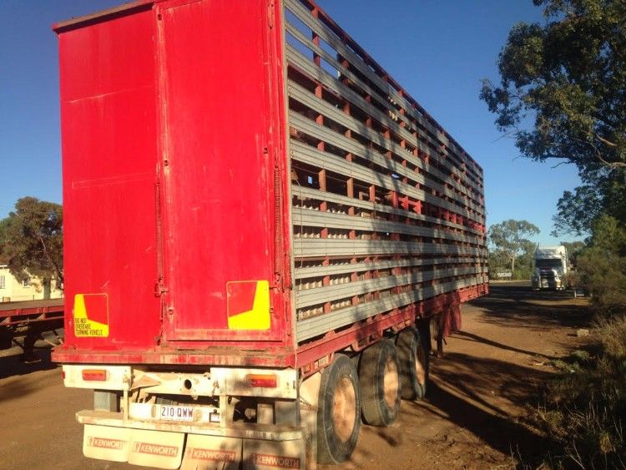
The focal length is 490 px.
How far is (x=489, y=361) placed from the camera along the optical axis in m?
10.2

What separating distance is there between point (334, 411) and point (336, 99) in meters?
3.09

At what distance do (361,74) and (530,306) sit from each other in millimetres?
21352

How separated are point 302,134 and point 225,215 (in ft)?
3.23

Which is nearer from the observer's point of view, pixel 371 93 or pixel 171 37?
pixel 171 37

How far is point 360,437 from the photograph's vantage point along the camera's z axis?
18.5ft

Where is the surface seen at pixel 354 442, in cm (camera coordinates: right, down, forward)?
(41, 206, 486)

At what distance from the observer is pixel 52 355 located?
14.4 ft

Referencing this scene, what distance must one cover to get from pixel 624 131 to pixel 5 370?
17.2 metres

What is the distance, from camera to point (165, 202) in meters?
4.08

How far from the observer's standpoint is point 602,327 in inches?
469

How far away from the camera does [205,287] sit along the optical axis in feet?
12.8

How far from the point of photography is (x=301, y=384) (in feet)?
12.9

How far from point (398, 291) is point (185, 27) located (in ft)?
13.1

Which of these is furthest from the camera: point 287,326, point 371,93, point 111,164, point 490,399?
point 490,399

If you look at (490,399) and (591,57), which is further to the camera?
(591,57)

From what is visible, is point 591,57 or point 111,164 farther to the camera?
point 591,57

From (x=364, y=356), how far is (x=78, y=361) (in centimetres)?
302

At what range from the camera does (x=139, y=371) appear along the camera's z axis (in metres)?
4.20

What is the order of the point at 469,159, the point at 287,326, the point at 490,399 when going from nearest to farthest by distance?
1. the point at 287,326
2. the point at 490,399
3. the point at 469,159

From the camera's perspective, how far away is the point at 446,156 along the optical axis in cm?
949

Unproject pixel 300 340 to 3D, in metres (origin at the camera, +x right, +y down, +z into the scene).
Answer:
(-0.09, 0.80, 3.70)

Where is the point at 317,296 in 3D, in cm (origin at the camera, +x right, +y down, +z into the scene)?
(4, 51, 405)
